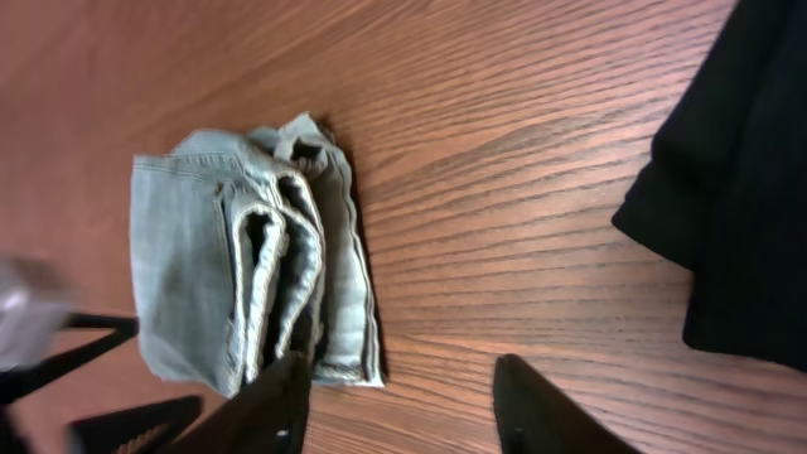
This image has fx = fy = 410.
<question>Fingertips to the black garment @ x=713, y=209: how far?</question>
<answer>5.8 in</answer>
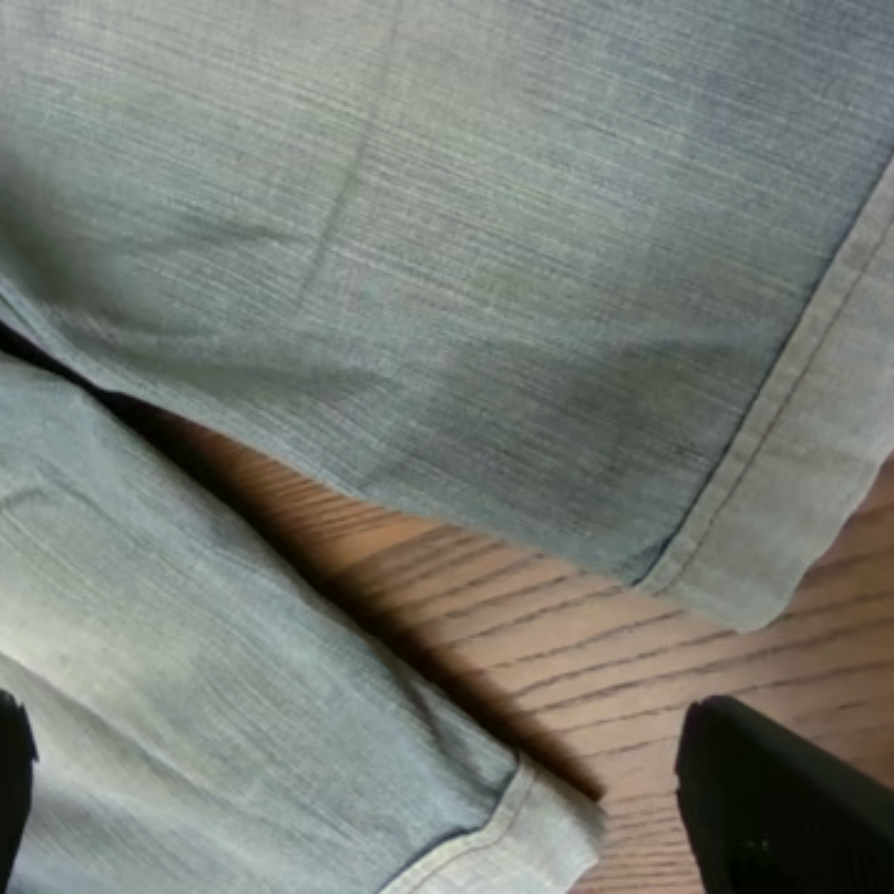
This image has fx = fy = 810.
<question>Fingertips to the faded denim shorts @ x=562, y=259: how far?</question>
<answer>5.9 in</answer>
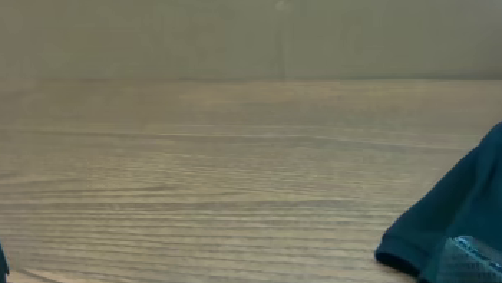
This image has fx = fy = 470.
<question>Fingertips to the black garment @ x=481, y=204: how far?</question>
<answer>12.6 in</answer>
